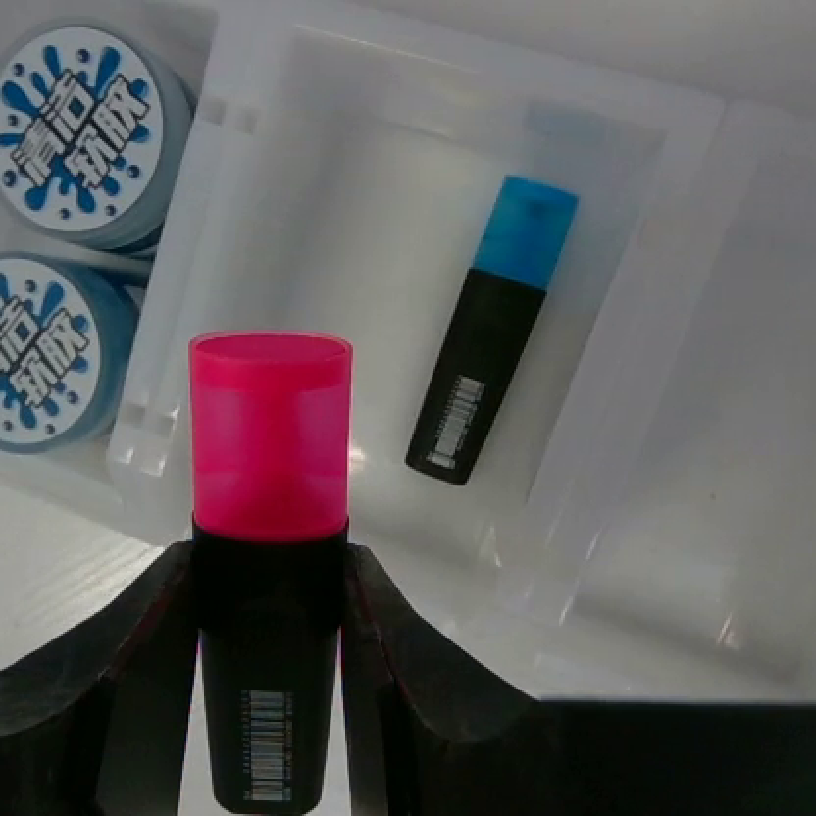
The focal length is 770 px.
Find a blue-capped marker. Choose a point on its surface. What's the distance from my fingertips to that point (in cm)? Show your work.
Where the fingertips would meet: pixel (269, 564), depth ≈ 14.9 cm
Blue-capped marker: pixel (489, 324), depth ≈ 26.2 cm
Forward = object depth - fingertip depth = 26.2 - 14.9 = 11.3 cm
Right of the fingertips ≈ 7.0 cm
Down from the fingertips ≈ -6.7 cm
Distance = sqrt(forward^2 + right^2 + down^2) = sqrt(11.3^2 + 7.0^2 + (-6.7)^2) = 14.9 cm
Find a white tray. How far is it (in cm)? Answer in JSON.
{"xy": [783, 452], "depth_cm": 26.0}
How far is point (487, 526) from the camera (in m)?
0.287
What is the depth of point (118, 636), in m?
0.097
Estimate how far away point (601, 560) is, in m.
0.279
